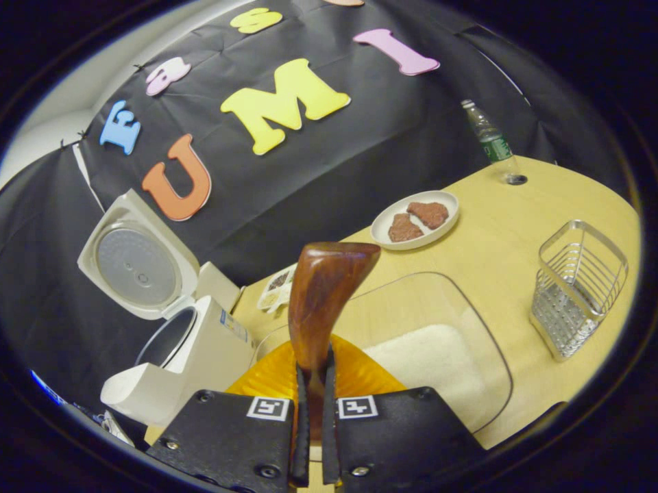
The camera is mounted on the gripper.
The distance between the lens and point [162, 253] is 288 mm.
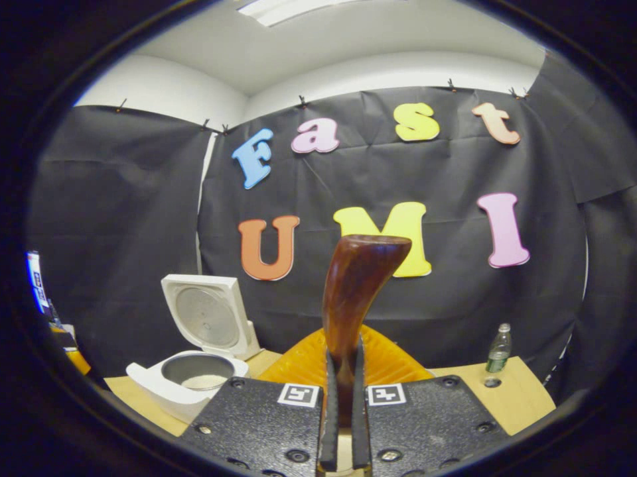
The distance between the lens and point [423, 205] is 705 mm.
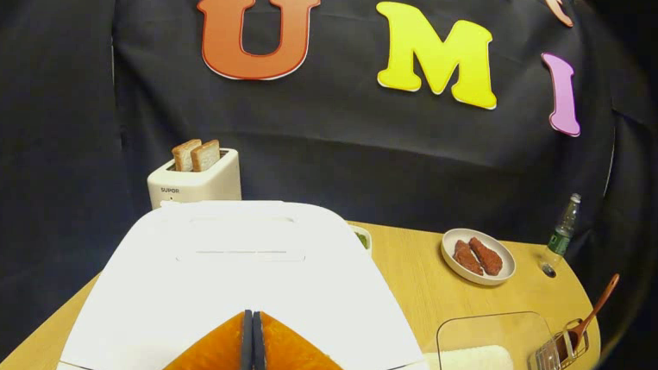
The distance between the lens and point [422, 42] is 570 mm.
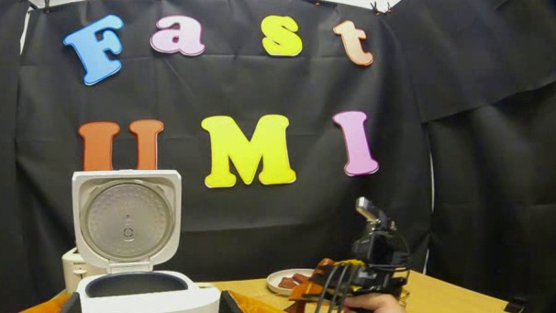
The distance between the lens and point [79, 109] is 879 mm.
